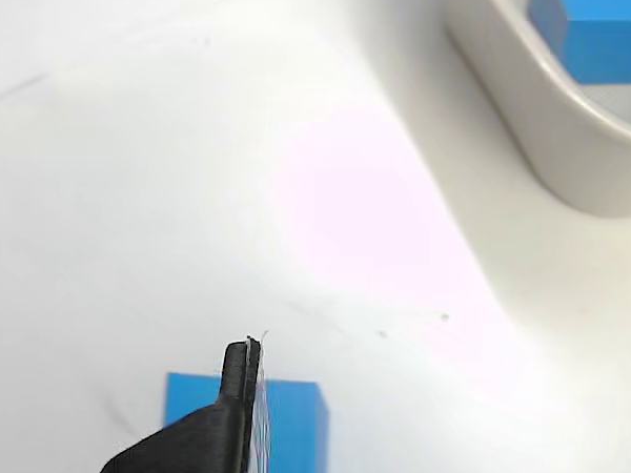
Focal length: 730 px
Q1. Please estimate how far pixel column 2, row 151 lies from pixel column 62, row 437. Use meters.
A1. Approx. 0.145 m.

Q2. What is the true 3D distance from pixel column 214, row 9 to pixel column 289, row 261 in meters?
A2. Approx. 0.147 m.

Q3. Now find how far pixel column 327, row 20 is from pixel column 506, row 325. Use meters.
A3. Approx. 0.173 m.

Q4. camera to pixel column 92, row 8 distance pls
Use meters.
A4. Approx. 0.358 m.

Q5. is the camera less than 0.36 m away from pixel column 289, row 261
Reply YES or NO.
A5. YES.

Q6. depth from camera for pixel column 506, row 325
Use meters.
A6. Approx. 0.270 m.

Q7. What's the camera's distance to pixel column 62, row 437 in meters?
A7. Approx. 0.260 m.

